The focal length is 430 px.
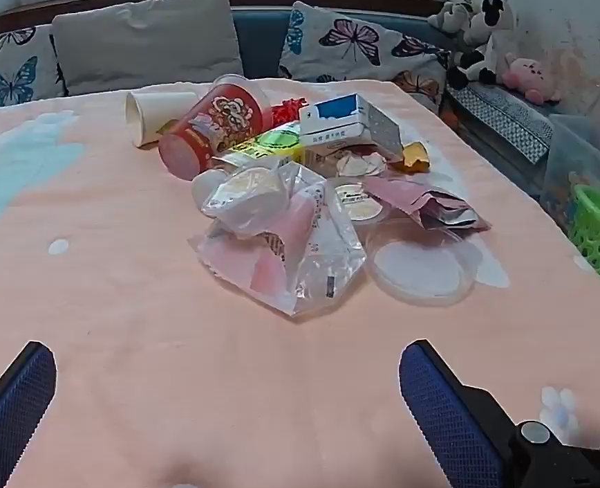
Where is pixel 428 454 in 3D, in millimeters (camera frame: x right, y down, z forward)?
(77, 117, 213)

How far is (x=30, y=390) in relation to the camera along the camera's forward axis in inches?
3.29

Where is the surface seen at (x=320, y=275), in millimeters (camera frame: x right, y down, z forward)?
(14, 21, 293)

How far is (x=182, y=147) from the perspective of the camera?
40.0cm

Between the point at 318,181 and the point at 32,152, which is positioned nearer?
the point at 318,181

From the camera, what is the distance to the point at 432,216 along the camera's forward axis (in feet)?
1.135

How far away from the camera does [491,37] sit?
128.2 cm

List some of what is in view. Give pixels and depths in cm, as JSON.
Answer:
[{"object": "worktop", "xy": [113, 363], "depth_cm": 24.1}]

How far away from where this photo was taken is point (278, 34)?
132.4 centimetres

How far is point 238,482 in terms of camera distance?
0.630 ft

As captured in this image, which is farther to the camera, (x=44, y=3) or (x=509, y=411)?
(x=44, y=3)

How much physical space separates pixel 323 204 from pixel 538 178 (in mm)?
1029

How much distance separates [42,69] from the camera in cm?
112.3

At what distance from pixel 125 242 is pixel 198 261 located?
0.229 feet

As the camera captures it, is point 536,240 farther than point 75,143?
No

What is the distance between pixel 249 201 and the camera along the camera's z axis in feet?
0.987

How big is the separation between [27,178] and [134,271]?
9.32 inches

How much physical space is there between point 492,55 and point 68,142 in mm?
1369
